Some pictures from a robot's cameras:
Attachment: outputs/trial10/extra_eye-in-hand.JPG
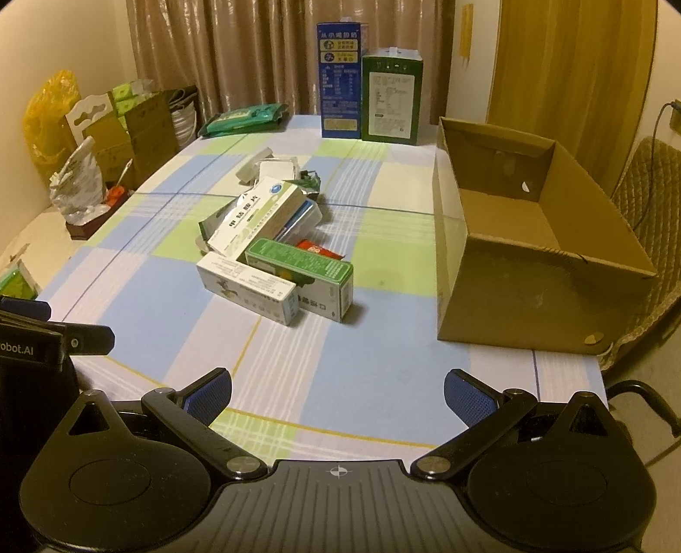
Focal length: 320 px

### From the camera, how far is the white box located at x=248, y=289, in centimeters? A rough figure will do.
About 32 centimetres.

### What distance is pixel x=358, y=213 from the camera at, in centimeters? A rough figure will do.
About 48 centimetres.

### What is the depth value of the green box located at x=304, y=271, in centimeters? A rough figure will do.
About 31 centimetres.

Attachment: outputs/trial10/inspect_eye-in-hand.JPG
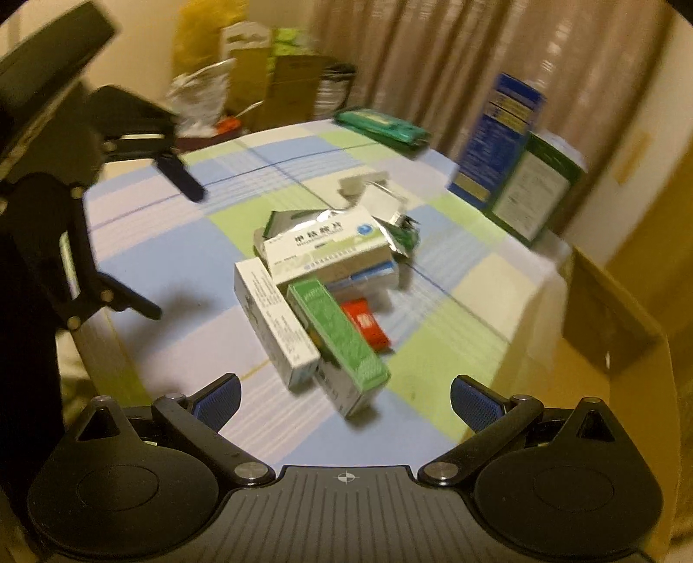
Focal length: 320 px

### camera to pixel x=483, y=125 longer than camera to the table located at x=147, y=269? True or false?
True.

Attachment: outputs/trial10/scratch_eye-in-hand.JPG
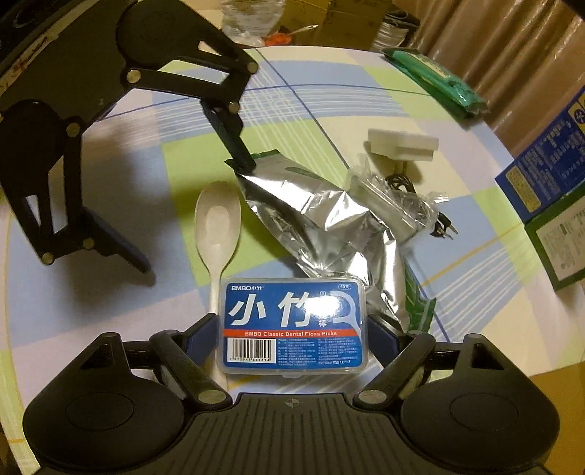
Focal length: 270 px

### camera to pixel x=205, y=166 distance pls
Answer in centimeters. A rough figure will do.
About 22 centimetres.

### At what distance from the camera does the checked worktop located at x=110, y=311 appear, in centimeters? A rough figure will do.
About 15 centimetres.

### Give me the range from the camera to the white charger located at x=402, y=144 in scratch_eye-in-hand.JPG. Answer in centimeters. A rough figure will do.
About 23 centimetres.

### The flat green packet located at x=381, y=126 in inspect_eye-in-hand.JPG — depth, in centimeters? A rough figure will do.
About 67 centimetres.

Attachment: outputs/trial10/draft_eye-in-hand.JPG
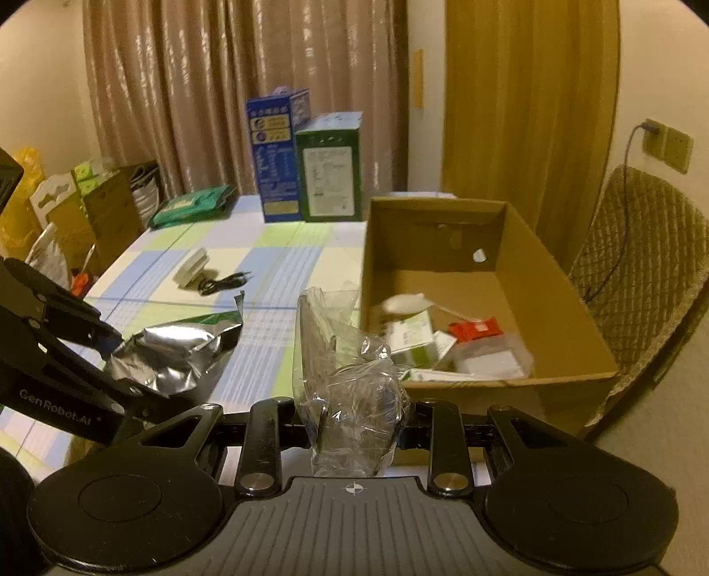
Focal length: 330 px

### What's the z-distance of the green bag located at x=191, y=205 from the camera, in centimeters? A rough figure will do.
About 71 centimetres.

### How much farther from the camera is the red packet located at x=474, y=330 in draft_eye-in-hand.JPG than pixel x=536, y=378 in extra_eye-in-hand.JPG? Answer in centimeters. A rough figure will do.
12 centimetres.

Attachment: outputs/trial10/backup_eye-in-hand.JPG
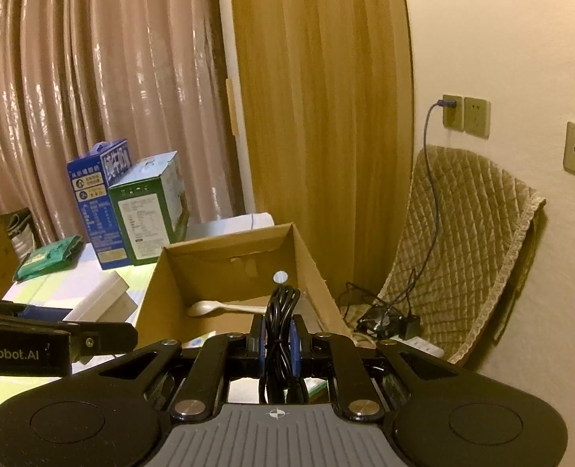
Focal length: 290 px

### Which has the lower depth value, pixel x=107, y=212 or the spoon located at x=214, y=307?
The spoon located at x=214, y=307.

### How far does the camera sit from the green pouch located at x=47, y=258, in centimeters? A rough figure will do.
About 61 centimetres.

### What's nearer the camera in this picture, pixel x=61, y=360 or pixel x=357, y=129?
Pixel x=61, y=360.

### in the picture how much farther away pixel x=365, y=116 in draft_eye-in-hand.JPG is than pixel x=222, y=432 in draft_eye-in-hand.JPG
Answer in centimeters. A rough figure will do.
About 128 centimetres.

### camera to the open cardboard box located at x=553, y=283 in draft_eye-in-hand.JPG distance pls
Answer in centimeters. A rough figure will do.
About 32 centimetres.

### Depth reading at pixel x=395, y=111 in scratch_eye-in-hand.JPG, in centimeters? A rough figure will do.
About 33 centimetres.

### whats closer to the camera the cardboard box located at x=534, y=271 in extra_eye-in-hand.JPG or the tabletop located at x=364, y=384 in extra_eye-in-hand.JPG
The cardboard box.

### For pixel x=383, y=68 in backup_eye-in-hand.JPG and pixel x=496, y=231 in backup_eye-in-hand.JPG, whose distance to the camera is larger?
Pixel x=383, y=68 in backup_eye-in-hand.JPG.

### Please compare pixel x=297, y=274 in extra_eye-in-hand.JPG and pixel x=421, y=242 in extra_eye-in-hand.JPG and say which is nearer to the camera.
Pixel x=297, y=274 in extra_eye-in-hand.JPG.

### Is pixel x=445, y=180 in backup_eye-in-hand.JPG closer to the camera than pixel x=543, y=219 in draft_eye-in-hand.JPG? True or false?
True.

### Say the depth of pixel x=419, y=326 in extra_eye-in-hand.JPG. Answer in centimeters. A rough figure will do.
About 33 centimetres.

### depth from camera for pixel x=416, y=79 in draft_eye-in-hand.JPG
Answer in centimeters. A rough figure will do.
About 92 centimetres.

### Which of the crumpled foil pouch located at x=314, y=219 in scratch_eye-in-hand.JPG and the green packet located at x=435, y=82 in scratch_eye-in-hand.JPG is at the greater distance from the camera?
The green packet.

